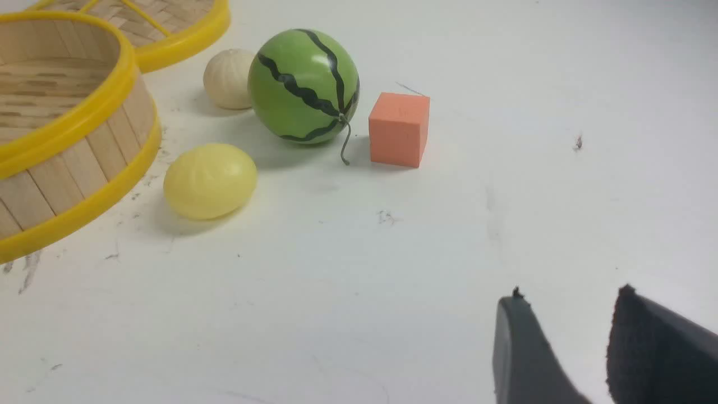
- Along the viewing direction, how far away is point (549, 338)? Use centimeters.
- I'd say 26 cm.
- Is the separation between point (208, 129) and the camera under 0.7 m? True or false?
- true
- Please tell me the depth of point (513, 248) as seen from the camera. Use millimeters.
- Approximately 302 mm.
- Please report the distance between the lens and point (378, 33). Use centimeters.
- Close to 52 cm.
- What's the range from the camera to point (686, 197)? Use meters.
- Depth: 0.33 m.
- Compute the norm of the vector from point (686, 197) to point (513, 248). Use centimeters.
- Just about 13 cm.
